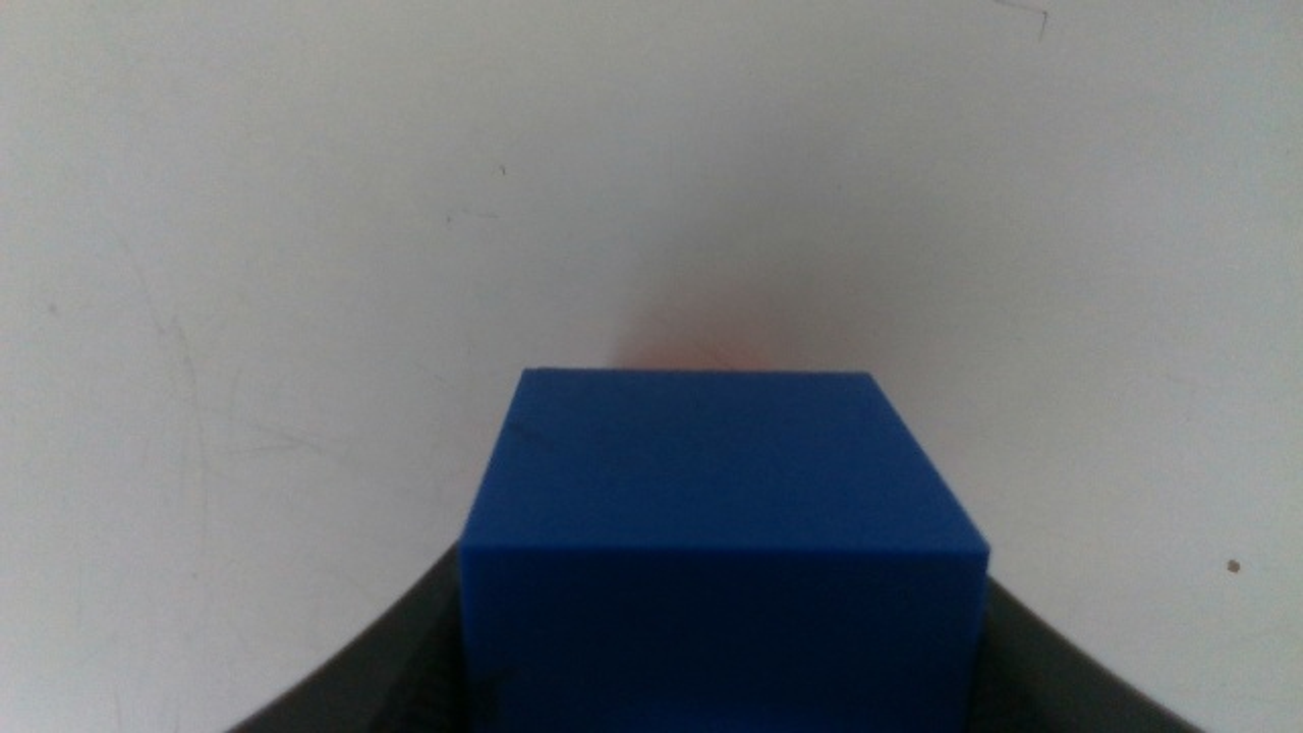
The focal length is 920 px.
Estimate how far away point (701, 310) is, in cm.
24.6
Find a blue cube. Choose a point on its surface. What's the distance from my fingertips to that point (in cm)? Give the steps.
Where the fingertips would meet: at (694, 619), depth ≈ 11.9 cm
Blue cube: at (717, 540), depth ≈ 10.0 cm
Forward = object depth - fingertip depth = 10.0 - 11.9 = -1.9 cm
Right of the fingertips ≈ 0.1 cm
Down from the fingertips ≈ -1.4 cm
Distance = √(forward² + right² + down²) = √((-1.9)² + 0.1² + (-1.4)²) = 2.4 cm
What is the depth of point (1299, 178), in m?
0.240
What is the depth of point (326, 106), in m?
0.245
